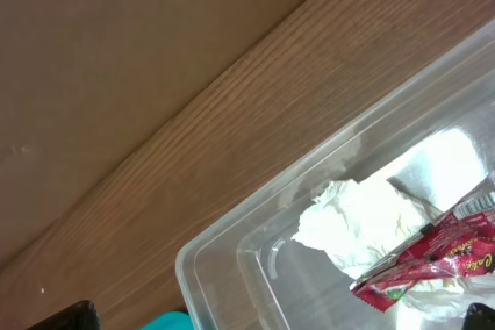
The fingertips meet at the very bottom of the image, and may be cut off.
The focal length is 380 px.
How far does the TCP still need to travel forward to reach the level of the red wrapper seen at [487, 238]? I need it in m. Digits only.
0.140
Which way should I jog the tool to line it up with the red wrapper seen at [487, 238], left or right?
right
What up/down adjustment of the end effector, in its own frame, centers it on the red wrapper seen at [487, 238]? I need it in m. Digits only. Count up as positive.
-0.064
